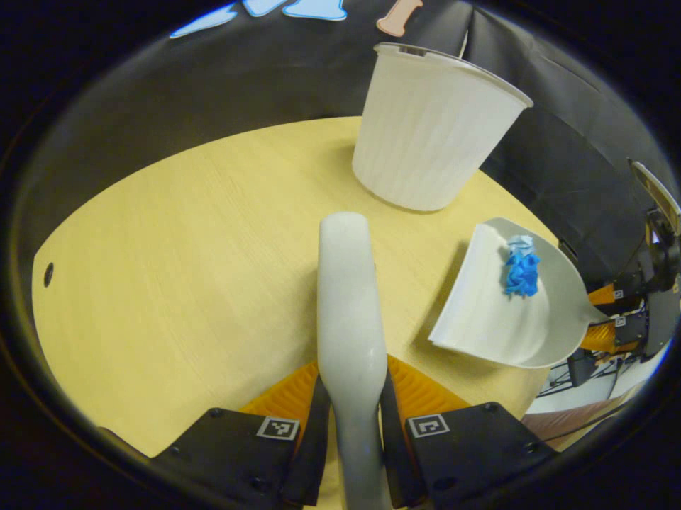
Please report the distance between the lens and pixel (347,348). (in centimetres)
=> 11.3cm
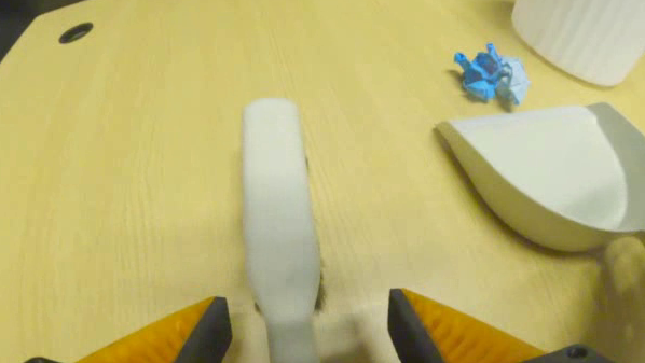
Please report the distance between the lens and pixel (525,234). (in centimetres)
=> 21.2cm
